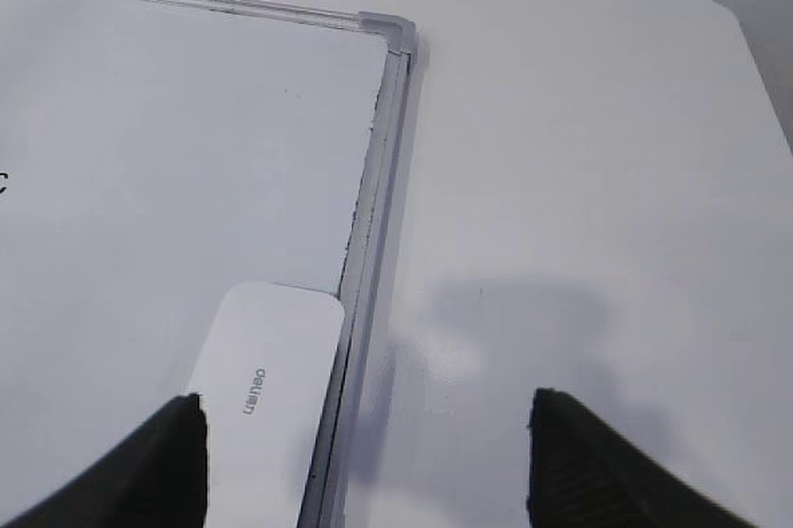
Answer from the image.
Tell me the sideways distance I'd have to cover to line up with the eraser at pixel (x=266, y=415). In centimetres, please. 4.2 centimetres to the left, roughly.
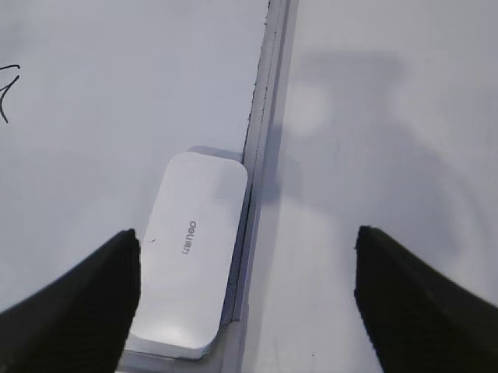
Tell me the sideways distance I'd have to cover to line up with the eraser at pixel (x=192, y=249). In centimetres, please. 3.5 centimetres to the left, roughly.
